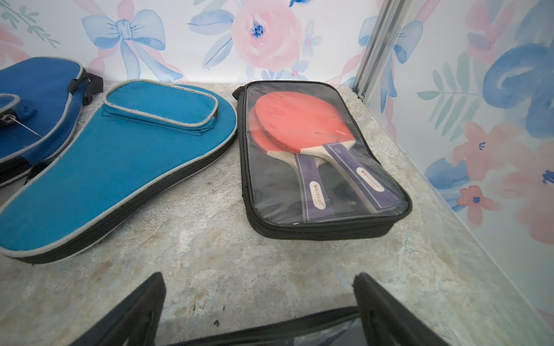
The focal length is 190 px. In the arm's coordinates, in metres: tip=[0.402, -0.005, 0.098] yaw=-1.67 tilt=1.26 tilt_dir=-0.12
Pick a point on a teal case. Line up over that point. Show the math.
Teal case: pixel (113, 167)
Where the gripper would land: (260, 323)
Offset right in the picture ≈ -0.164 m
Offset up in the picture ≈ 0.122 m
Picture right, in the arm's axes = (cos(yaw), sin(yaw)) = (cos(-1.67), sin(-1.67)) = (-0.099, -0.995)
Picture up, in the arm's axes = (-sin(yaw), cos(yaw)) = (0.995, -0.099)
Move = offset right * picture right + offset up * picture up = -0.164 * (-0.099, -0.995) + 0.122 * (0.995, -0.099) = (0.138, 0.151) m
Target = tip + move = (0.402, -0.005) + (0.138, 0.151) = (0.540, 0.146) m
Length of the move = sqrt(0.138^2 + 0.151^2) = 0.205 m
Already lined up (within 0.02 m)? 0.205 >= 0.02, so no
